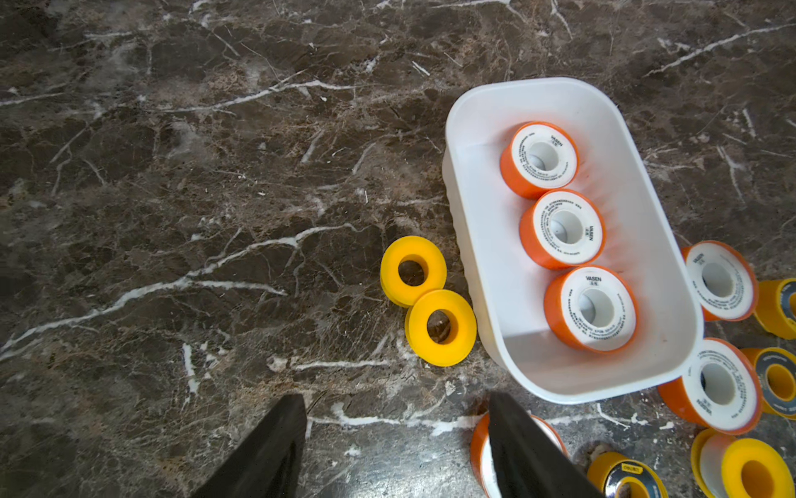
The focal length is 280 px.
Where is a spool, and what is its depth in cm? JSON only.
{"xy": [540, 154], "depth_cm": 28.8}
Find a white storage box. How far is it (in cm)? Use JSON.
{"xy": [568, 376], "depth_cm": 22.3}
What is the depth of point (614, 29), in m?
0.368
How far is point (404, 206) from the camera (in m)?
0.284
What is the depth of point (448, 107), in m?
0.318
